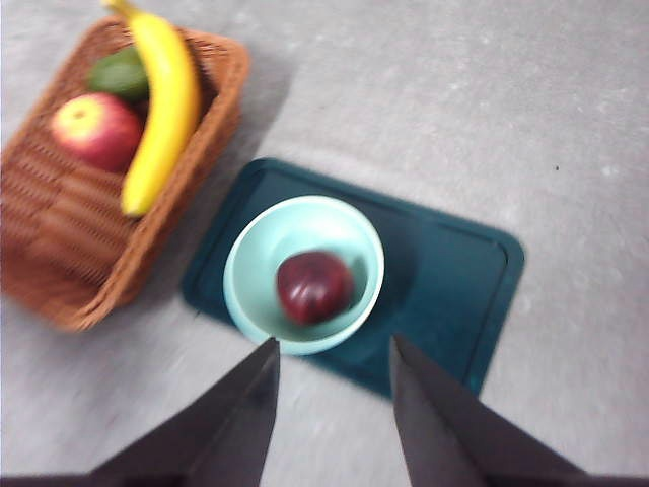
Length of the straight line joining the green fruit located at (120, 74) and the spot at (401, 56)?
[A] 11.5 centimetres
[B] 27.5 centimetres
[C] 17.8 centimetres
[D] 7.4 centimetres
B

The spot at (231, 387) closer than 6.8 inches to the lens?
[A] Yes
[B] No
A

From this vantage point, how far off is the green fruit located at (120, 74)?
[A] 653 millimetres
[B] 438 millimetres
B

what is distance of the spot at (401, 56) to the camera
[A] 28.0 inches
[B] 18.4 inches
B

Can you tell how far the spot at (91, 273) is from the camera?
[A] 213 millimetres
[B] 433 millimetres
B

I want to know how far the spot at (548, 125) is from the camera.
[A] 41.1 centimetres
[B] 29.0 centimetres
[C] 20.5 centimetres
A

